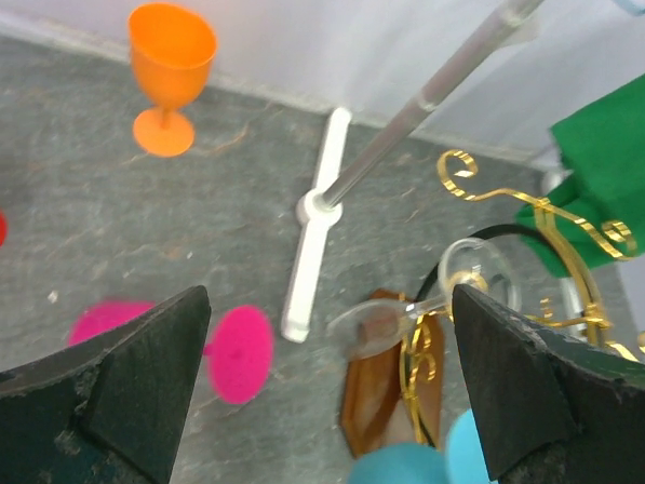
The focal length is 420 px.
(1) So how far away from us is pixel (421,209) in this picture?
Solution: Approx. 68.2 centimetres
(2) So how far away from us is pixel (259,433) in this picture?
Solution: Approx. 46.7 centimetres
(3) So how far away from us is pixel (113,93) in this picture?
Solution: Approx. 55.1 centimetres
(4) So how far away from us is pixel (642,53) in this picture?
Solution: Approx. 58.5 centimetres
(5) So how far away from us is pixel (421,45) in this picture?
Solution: Approx. 56.0 centimetres
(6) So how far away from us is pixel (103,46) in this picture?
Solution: Approx. 56.4 centimetres
